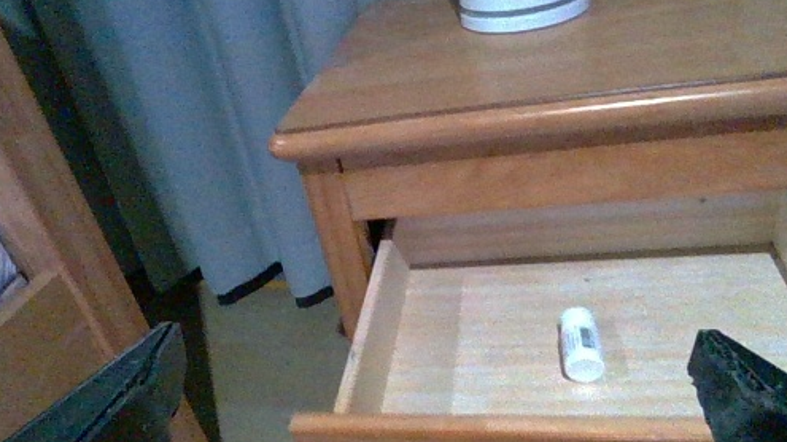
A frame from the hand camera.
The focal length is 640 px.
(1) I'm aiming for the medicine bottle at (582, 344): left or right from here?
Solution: right
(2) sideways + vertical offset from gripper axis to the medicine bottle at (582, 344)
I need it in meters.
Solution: 0.153 m right, 0.267 m down
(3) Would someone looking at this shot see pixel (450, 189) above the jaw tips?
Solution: yes
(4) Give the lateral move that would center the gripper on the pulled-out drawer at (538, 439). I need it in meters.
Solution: 0.079 m right
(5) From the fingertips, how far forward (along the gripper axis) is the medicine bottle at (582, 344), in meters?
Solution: about 0.304 m
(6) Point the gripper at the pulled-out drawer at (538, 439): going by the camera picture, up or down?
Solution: down
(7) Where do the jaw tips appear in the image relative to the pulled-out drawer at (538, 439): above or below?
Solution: above
